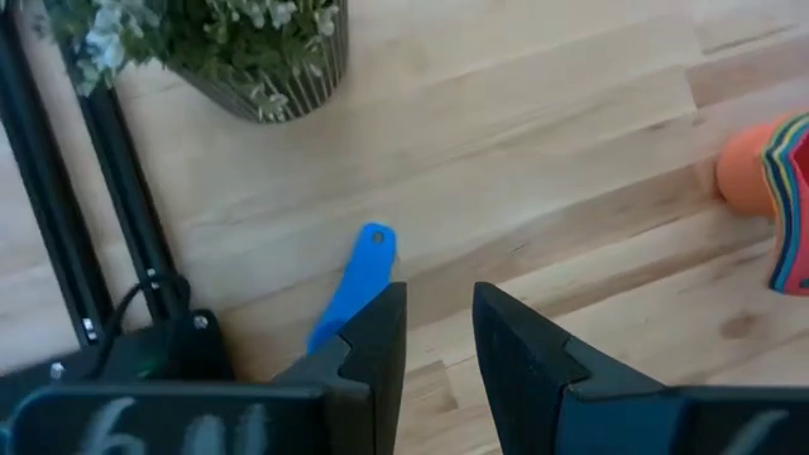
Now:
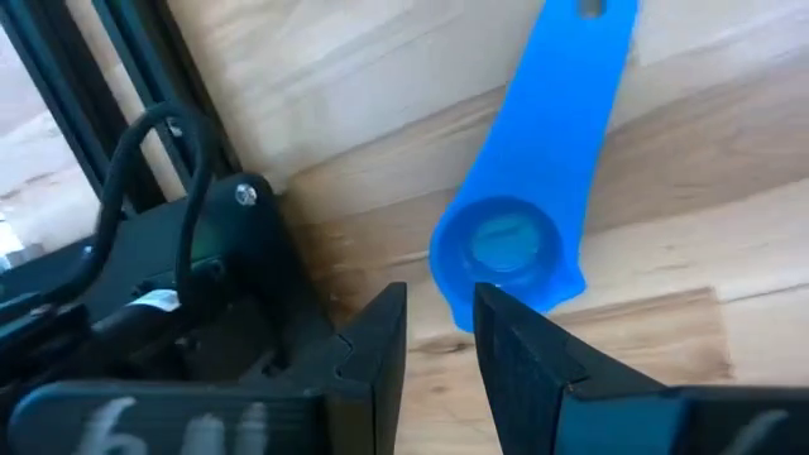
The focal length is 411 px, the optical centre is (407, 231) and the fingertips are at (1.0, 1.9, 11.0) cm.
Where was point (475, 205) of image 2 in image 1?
[332, 322]
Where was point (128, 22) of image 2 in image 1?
[138, 224]
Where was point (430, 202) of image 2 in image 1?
[304, 324]
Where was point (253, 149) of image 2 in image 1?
[199, 298]
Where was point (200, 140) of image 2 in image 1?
[175, 290]
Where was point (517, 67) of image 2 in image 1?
[348, 262]
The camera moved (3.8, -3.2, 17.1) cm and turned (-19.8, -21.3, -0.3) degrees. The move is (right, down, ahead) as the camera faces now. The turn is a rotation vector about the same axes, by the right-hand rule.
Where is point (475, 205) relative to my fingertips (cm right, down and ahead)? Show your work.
In image 1: (332, 322)
Lens distortion: small
Corrected for the turn = (332, 322) rotated by (19.8, 21.3, 0.3) degrees = (488, 177)
Shift in y = 177 − 205 = -28 px
Pixels from centre = 177 − 231 = -54 px
Depth = (focal length × move down − pixels from centre × move ahead) / shift = (411 × (-3.2) − (-54) × 17.1) / (-28) = (-1315.2 − (-923.4)) / (-28) = -391.8 / (-28) = 14.0 cm
Right of the camera = (x − centre x) × depth / focal length = (475 − 407) × 14.0 / 411 = 2.3 cm
Down from the camera = (y − centre y) × depth / focal length = (205 − 231) × 14.0 / 411 = -0.9 cm
From the fingertips = (right, down, depth) − fingertips = (2.3, -0.9, 14.0) − (1.0, 1.9, 11.0) = (1.3, -2.8, 3.0) cm
Between the fingers? no
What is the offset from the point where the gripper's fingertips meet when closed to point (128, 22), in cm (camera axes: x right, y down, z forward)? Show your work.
In image 1: (138, 224)
Lens distortion: small
Corrected for the turn = (138, 224) rotated by (19.8, 21.3, 0.3) degrees = (312, 85)
Shift in x = 312 − 128 = 184 px
Pixels from centre = 312 − 407 = -95 px
Depth = (focal length × move right − pixels from centre × move ahead) / shift = (411 × 3.8 − (-95) × 17.1) / 184 = (1561.8 − (-1624.5)) / 184 = 3186.3 / 184 = 17.3 cm
Right of the camera ≈ -11.9 cm
Down from the camera ≈ -8.9 cm
From the fingertips = (right, down, depth) − fingertips = (-11.9, -8.9, 17.3) − (1.0, 1.9, 11.0) = (-12.9, -10.8, 6.3) cm
Between the fingers? no
